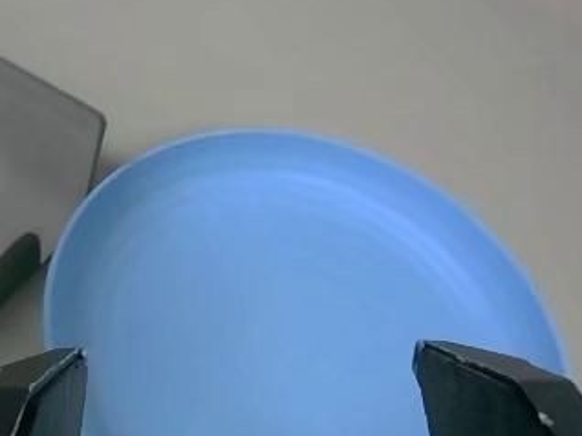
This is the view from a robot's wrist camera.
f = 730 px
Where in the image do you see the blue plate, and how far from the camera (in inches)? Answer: column 306, row 348, 10.6 in
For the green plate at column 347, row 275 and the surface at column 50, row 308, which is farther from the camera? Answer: not in the image
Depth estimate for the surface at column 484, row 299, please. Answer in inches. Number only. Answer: 12.0
